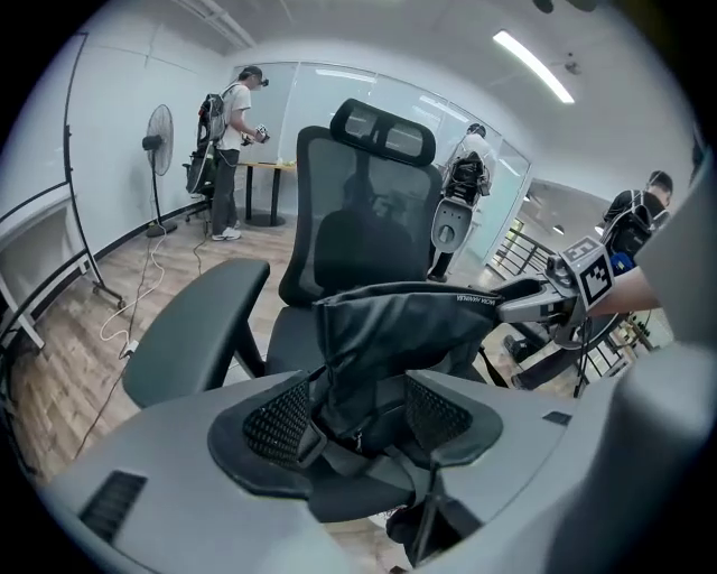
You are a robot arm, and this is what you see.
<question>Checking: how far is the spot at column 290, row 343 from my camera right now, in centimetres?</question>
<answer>35.5</answer>
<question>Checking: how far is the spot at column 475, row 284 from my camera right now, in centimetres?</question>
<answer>223.6</answer>
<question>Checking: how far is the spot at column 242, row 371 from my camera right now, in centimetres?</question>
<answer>62.8</answer>
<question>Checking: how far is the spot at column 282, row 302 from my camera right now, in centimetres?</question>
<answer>101.3</answer>
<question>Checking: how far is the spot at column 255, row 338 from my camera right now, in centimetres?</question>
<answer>76.4</answer>
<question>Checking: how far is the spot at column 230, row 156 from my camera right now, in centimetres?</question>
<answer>109.5</answer>
